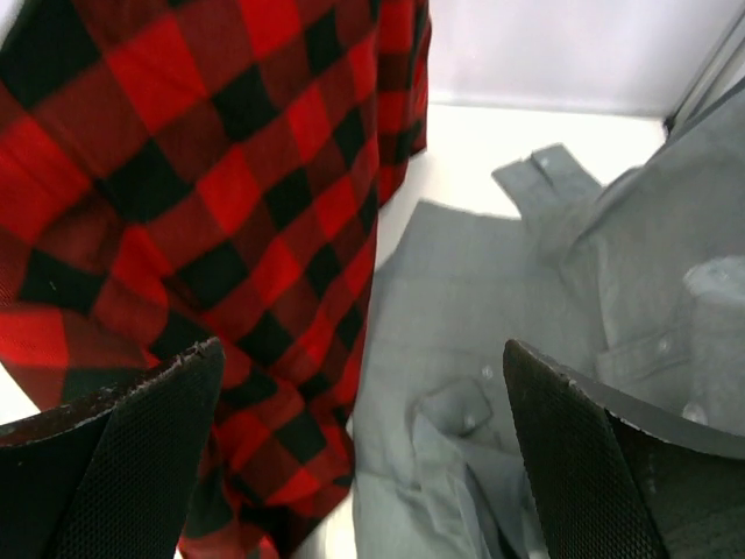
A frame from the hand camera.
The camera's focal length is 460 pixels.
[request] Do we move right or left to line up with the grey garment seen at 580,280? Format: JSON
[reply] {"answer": "right"}
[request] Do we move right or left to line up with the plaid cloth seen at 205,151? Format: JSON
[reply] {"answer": "left"}
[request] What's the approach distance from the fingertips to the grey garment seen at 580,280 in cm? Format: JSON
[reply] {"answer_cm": 21.6}
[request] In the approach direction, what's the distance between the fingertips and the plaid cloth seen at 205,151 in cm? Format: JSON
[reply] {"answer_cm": 13.4}
